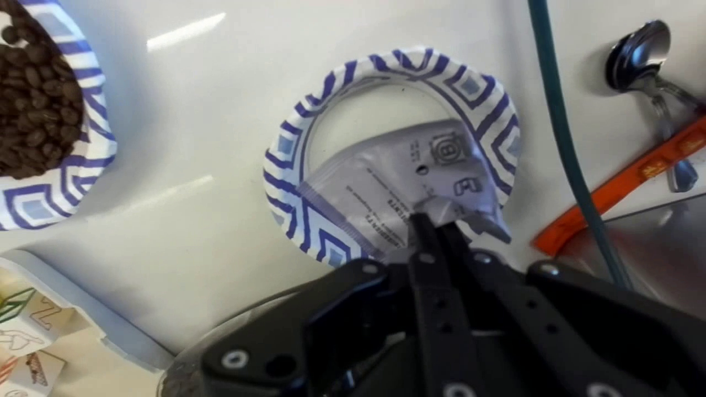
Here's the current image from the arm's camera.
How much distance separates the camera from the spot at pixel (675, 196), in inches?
12.5 in
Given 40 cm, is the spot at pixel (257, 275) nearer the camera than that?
yes
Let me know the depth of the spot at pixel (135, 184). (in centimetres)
25.3 cm
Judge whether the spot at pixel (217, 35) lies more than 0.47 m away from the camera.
no
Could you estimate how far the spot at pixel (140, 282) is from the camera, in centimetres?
29.8 cm
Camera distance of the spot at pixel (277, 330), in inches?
3.7 in
